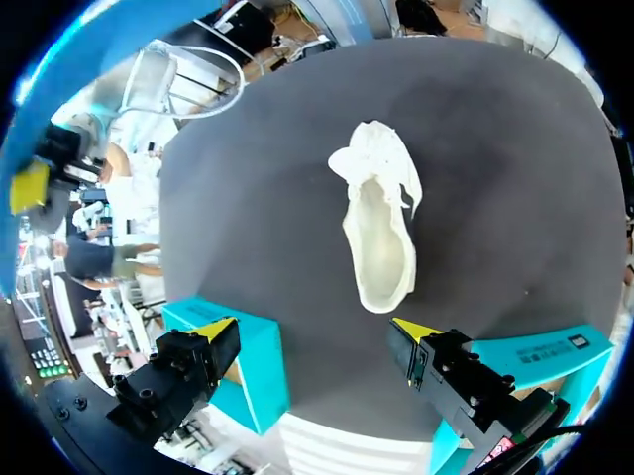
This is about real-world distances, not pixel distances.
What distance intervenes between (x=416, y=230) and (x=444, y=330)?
18.4 centimetres

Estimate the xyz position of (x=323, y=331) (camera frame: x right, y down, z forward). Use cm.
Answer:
(1.7, 18.0, 40.0)

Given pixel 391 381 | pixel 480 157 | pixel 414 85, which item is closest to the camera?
pixel 480 157

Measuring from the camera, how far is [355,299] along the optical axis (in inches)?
14.46

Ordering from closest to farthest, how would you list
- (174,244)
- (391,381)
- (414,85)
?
(414,85) < (391,381) < (174,244)

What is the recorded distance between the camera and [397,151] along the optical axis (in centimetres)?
25.3

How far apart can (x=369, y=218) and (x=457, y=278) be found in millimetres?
185

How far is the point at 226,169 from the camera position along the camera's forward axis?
0.500m

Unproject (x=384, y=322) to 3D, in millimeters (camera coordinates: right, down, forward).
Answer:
(125, 143, 343)

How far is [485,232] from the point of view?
256 millimetres

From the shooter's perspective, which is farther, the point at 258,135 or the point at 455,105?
the point at 258,135

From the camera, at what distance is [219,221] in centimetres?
52.1

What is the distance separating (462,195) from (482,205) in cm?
4.1

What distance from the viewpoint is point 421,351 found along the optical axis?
67mm

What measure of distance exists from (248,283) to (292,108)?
0.425 meters

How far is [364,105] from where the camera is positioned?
13.03 inches

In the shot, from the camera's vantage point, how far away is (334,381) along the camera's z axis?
15.56 inches

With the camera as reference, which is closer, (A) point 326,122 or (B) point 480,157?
(B) point 480,157

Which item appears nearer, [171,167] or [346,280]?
[346,280]

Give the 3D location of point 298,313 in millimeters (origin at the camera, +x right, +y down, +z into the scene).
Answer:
(-34, 150, 425)

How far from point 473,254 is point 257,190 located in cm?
45.1

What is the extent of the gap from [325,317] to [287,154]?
341mm

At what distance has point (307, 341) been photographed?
420 mm
